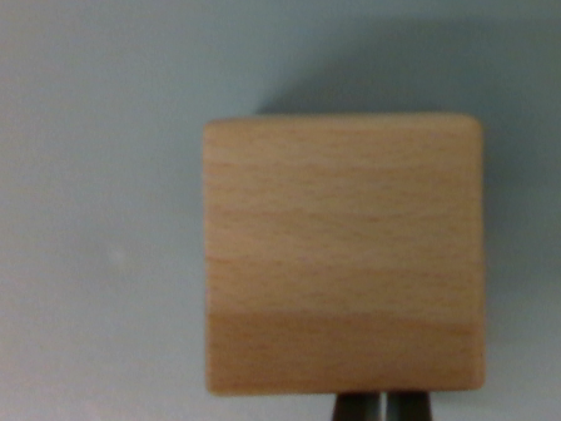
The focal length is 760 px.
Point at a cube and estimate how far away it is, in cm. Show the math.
Pixel: (343, 252)
Edge pixels: (204, 256), (482, 252)
Size in the image = sqrt((482 - 204)**2 + (256 - 252)**2) = 278 px
Real size ~ 4.3 cm
Depth = focal length * real size / size in the image = 760 * 4.3 / 278 = 11.8 cm
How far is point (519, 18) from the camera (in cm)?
16.0
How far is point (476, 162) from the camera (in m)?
0.118
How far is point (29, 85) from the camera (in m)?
0.159
